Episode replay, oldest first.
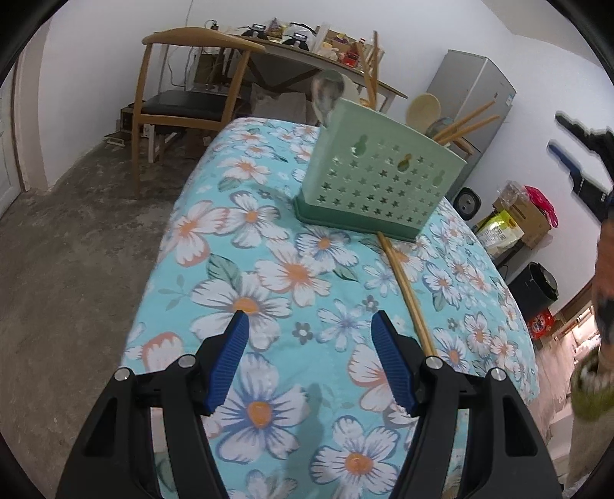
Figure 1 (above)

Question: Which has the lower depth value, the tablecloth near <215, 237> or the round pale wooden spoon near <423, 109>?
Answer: The tablecloth.

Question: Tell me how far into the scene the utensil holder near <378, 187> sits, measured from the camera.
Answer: 25.0 centimeters.

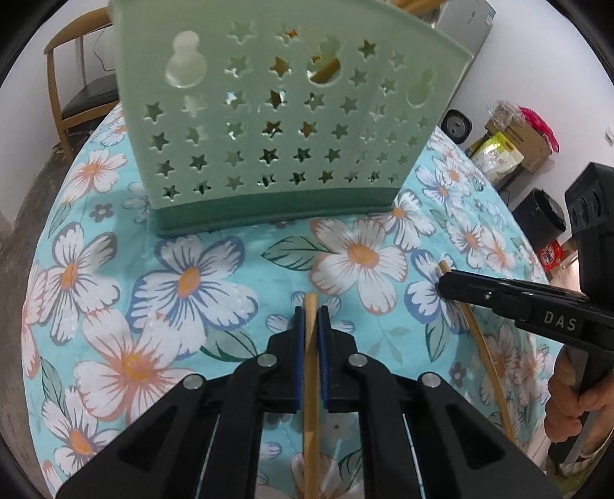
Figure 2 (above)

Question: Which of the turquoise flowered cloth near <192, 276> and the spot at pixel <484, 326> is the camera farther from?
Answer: The spot at pixel <484, 326>.

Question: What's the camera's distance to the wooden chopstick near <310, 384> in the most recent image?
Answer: 9.9 centimeters.

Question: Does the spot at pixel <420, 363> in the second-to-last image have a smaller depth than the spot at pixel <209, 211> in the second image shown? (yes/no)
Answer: Yes.

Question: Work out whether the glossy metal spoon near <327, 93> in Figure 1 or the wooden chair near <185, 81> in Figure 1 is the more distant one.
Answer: The wooden chair.

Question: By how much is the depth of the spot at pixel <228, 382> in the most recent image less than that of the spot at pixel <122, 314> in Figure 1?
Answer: 45.3 centimeters.

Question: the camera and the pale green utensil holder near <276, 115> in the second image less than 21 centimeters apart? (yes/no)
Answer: Yes.

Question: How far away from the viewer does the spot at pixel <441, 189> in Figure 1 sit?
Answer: 26.0 centimeters.

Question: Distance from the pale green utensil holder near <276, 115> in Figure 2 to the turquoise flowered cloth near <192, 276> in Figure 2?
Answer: 9.2 centimeters.

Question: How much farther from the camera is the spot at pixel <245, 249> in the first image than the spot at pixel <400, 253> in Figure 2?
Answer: 3.5 centimeters.

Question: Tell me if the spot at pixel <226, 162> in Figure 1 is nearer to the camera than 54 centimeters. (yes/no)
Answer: Yes.

